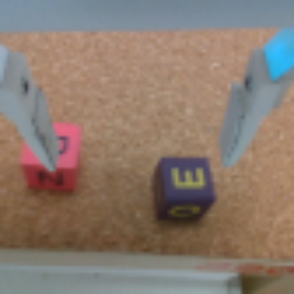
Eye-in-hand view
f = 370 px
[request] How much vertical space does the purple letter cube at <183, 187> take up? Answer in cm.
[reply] 3.5
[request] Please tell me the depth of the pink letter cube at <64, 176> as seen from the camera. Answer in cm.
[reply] 24.6
